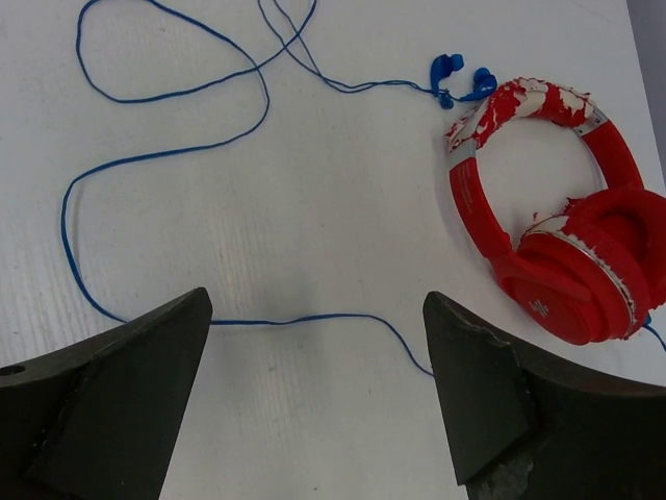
Question: gripper to the small blue plug at (439, 74): go left or go right? Tell me briefly.
Answer: Hmm, right.

Question: How far ahead of the fingertips is the small blue plug at (439, 74), measured along the gripper's pointing direction (m)? Tell me briefly.
Answer: About 0.210 metres.

